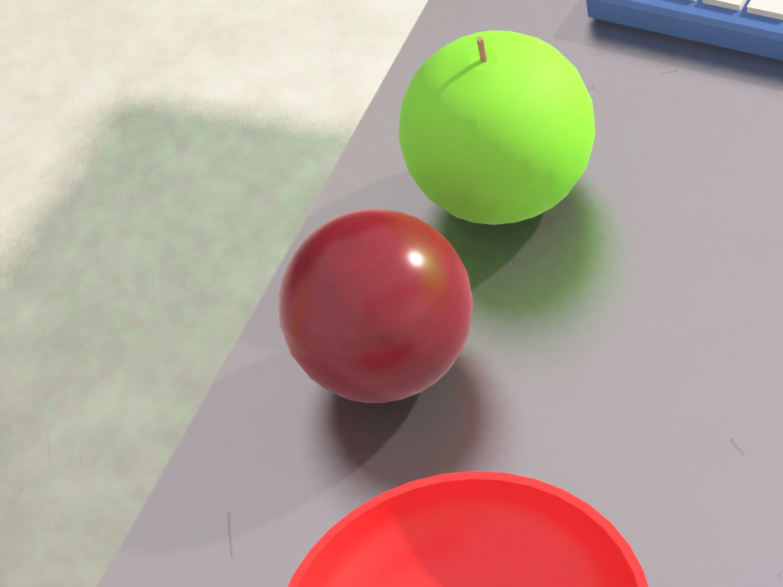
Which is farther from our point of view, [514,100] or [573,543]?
[514,100]

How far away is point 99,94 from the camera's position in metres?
1.833

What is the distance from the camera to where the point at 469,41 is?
65.3 centimetres

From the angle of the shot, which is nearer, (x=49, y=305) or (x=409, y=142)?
(x=409, y=142)

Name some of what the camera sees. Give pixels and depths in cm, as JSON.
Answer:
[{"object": "ball", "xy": [375, 306], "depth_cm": 58.5}]

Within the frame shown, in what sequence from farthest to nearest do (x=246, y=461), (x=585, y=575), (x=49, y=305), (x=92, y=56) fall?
1. (x=92, y=56)
2. (x=49, y=305)
3. (x=246, y=461)
4. (x=585, y=575)

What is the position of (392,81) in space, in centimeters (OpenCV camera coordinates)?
(0.0, -8.8, 74.5)

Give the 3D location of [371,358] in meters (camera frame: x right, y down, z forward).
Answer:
(-0.007, 0.021, 0.590)

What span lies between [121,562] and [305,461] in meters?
0.071

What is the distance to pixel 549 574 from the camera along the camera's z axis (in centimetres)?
56.5

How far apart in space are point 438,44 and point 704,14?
112 mm

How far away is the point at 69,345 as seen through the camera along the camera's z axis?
1.608 m

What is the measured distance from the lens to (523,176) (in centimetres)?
63.8

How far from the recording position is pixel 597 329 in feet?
2.092

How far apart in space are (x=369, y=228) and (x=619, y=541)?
13.4cm

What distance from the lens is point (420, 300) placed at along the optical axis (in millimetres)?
589

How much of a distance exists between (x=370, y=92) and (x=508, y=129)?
113.9cm

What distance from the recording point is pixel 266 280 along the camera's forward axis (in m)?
1.618
